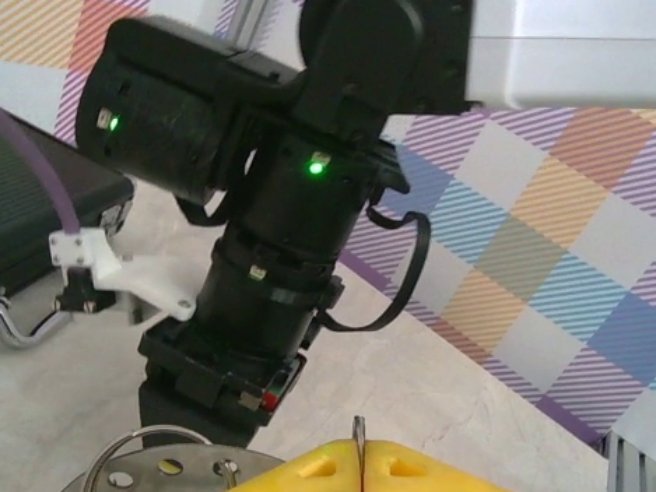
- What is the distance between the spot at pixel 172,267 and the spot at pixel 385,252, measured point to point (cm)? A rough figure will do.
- 54 centimetres
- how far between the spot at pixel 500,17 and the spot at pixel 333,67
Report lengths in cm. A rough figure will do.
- 6 centimetres
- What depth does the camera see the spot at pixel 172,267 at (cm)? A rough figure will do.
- 29 centimetres
